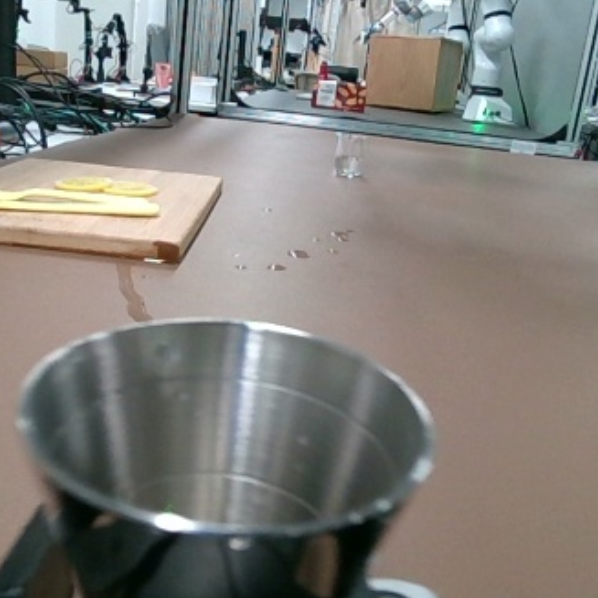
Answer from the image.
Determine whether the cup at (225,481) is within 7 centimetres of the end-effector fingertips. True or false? True.
